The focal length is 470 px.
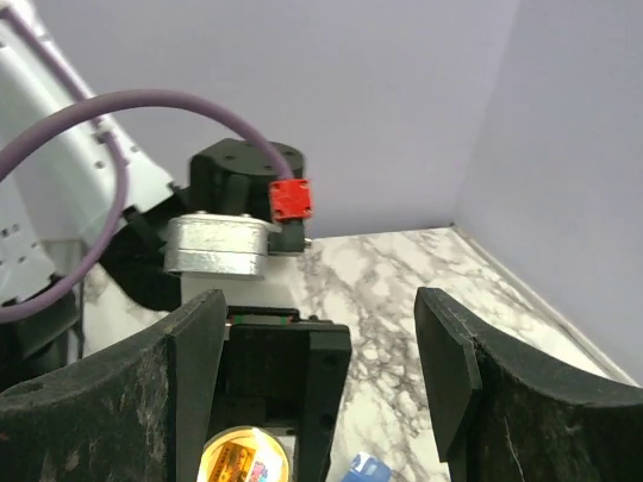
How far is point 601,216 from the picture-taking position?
28.30 inches

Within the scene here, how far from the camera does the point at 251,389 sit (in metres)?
0.254

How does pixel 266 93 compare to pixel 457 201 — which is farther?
pixel 457 201

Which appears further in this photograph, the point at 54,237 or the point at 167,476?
the point at 54,237

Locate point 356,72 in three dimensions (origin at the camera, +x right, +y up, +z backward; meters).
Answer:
(0.059, 0.282, -0.777)

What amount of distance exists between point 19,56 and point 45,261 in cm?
21.7

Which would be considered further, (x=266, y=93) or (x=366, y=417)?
(x=266, y=93)

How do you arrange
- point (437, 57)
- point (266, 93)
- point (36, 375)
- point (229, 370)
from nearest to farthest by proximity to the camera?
point (229, 370)
point (36, 375)
point (266, 93)
point (437, 57)

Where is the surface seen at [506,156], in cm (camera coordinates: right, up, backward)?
(35.9, 16.4, -89.1)

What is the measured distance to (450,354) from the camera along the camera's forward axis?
0.105m

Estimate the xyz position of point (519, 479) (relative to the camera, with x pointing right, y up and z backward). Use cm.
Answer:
(3.0, -3.6, -6.8)

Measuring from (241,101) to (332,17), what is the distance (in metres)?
0.191

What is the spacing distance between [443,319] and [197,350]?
62 millimetres

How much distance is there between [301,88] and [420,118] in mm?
250

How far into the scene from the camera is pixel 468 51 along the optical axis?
2.745 feet

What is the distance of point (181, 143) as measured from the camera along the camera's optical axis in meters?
0.733

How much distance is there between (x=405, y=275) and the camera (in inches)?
32.60

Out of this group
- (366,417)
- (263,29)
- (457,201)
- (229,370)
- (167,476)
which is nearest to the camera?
(167,476)

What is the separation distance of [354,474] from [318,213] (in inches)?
20.53

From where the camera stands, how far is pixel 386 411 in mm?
577

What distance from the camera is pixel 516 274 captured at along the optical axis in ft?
2.931

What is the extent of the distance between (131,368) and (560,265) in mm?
846

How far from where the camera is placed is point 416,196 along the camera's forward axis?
3.218ft
